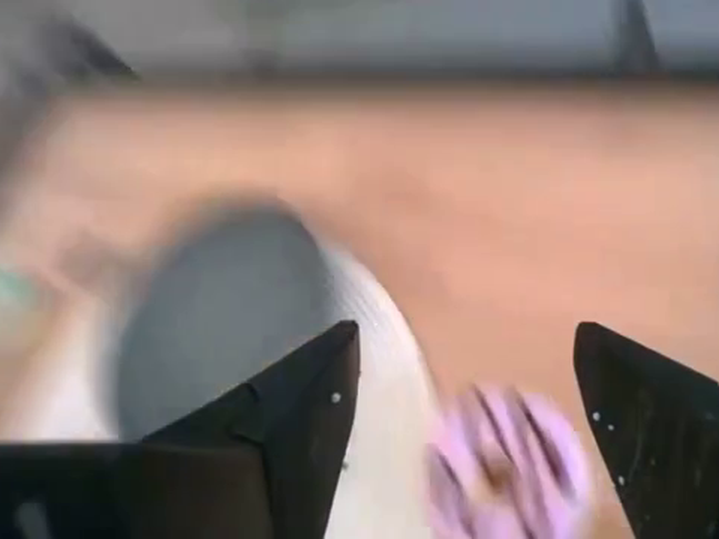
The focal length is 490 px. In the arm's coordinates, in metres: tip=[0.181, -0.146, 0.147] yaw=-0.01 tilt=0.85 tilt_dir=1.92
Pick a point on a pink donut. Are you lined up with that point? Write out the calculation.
Pink donut: pixel (508, 464)
Where the gripper would land if lowered straight down: (569, 428)
Gap right in the image ≈ -0.032 m
Gap up in the image ≈ -0.016 m
Image right, in the arm's axes = (cos(yaw), sin(yaw)) = (cos(-0.01), sin(-0.01)) = (1.000, -0.010)
Image up, in the arm's axes = (-sin(yaw), cos(yaw)) = (0.010, 1.000)
Move = gap right × image right + gap up × image up = -0.032 × (1.000, -0.010) + (-0.016) × (0.010, 1.000) = (-0.032, -0.016) m
Goal = tip + move = (0.181, -0.146) + (-0.032, -0.016) = (0.149, -0.162) m
Length of the move = √((-0.032)² + (-0.016)²) = 0.036 m
Lined up (within 0.02 m)? 0.036 ≥ 0.02, so no
